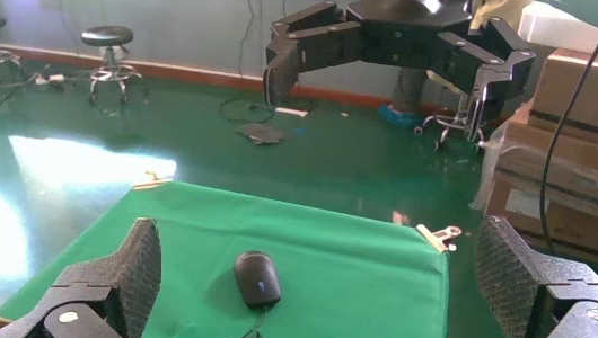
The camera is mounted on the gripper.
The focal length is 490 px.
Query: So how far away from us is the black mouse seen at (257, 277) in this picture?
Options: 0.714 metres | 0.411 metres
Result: 0.714 metres
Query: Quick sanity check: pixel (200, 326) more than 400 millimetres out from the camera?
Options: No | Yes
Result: Yes
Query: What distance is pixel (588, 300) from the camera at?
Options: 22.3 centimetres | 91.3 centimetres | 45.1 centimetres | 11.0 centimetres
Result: 11.0 centimetres
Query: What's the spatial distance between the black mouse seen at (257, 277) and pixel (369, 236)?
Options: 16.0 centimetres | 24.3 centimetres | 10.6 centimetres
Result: 24.3 centimetres
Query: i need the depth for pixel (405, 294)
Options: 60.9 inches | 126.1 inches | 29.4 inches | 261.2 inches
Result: 29.4 inches
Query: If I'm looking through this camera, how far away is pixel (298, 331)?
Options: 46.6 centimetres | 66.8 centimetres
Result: 66.8 centimetres
